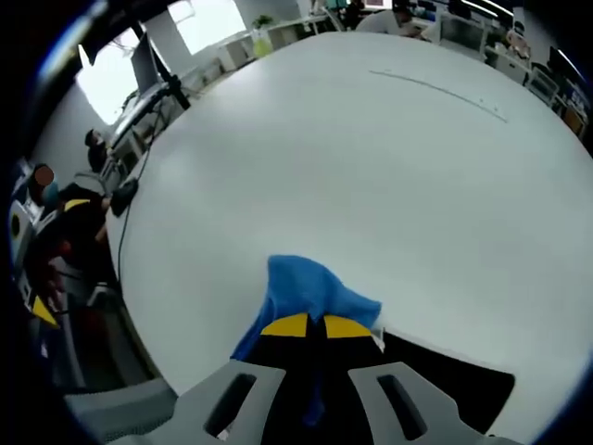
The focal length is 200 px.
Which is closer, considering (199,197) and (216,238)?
(216,238)

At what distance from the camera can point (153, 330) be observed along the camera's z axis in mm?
152

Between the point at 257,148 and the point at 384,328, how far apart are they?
0.782ft

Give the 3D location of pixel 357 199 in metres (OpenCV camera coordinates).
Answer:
(0.045, -0.024, 0.168)

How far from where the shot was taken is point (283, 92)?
30.2 cm

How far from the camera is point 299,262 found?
12.9cm

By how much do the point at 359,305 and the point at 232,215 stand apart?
14.9cm

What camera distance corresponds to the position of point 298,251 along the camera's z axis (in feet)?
0.522

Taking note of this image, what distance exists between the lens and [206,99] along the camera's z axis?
1.366ft

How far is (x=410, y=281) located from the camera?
5.05 inches

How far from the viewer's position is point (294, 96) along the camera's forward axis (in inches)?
11.12

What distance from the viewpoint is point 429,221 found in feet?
0.474

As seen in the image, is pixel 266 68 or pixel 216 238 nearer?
pixel 216 238

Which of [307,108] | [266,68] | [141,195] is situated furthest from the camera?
[266,68]

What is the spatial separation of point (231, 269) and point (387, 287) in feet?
0.435

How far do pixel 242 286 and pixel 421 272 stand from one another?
0.479ft

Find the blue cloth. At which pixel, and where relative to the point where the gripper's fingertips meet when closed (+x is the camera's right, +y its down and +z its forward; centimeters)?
[309,295], offset (-0.9, -1.3, -1.2)

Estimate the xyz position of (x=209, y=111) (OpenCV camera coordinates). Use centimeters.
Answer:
(-22.1, -26.2, 35.2)
